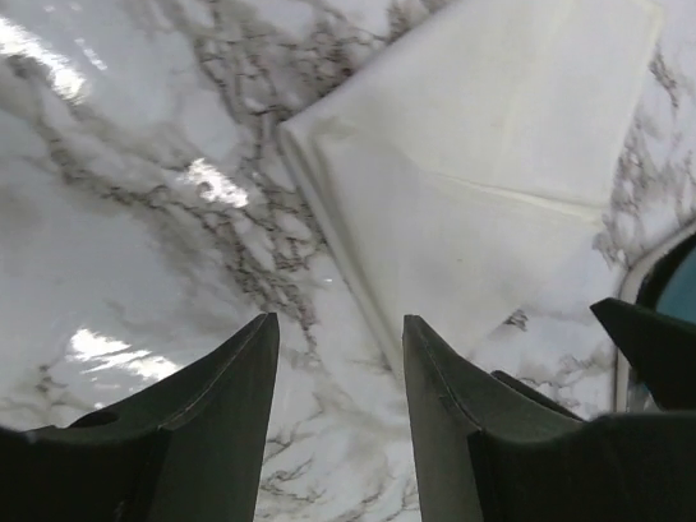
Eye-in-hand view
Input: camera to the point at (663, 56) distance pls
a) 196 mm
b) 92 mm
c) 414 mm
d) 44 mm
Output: c
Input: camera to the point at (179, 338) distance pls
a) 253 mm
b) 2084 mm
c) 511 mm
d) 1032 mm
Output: a
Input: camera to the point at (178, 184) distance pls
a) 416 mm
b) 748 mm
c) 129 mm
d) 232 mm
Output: d
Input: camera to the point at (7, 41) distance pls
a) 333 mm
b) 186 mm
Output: b
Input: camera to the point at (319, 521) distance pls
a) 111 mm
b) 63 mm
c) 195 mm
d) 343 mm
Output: d
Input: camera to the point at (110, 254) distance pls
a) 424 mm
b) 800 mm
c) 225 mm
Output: c
